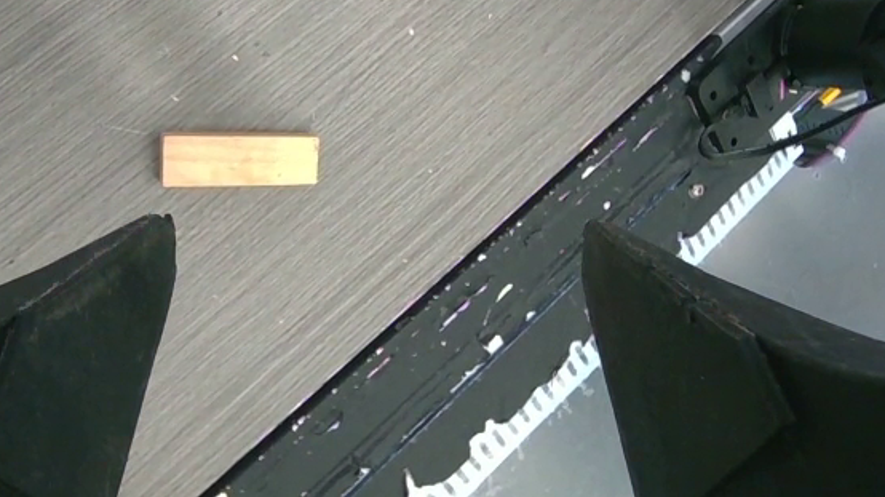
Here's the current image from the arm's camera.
(1) Ignoring the half of the frame that the pale orange block at column 206, row 159 is missing from, which half remains to look at, left or right?
Solution: left
(2) Would nudging the pale orange block at column 206, row 159 a little to the left in the camera's view make the gap between the pale orange block at column 206, row 159 and the gripper smaller or larger?
Solution: larger
